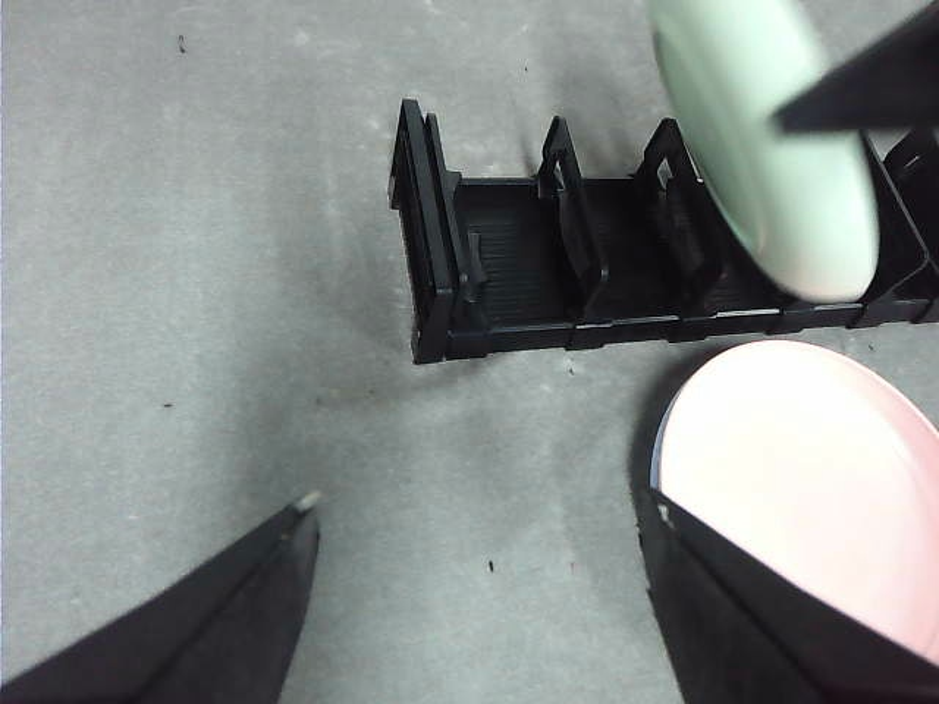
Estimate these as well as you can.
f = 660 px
My fingers vs the pink plate near column 823, row 471: how far apart, left to right? Tell me briefly.
It's 201 mm right.
Work out how much the end effector should move sideways and vertically to point at the green plate near column 763, row 145. Tell me briefly.
90 mm right and 58 mm up, roughly.
Looking at the gripper, is the rack near column 512, row 277 off to its left or its right? Tell me briefly.
Right, as far as I can tell.
How much more forward travel do the fingers need to be level with the pink plate near column 823, row 471? Tell me briefly.
About 241 mm, forward only.
Along the line the hand is pointing, how far ahead of the fingertips does the rack near column 512, row 277 lie? Tell me briefly.
291 mm more.
